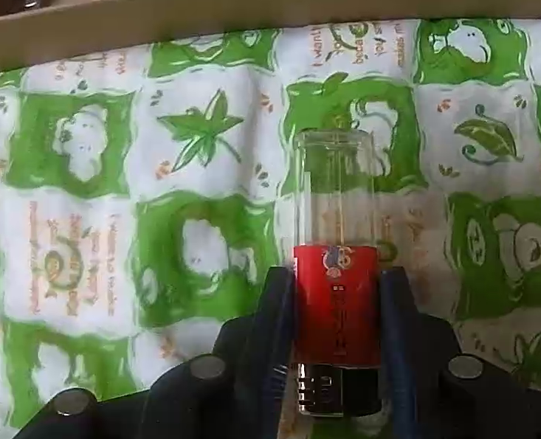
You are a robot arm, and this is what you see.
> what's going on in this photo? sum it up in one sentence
a black two-fingered gripper is around a clear and red cylindrical item on a green and white patterned cloth.
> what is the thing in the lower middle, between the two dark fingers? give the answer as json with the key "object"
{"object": "cylindrical item with a clear top and a red middle"}
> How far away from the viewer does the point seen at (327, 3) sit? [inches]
roughly 5.0in
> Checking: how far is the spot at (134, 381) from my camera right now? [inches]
roughly 4.7in
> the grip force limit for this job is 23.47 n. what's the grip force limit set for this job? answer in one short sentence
the grip force limit is 23.47 n.
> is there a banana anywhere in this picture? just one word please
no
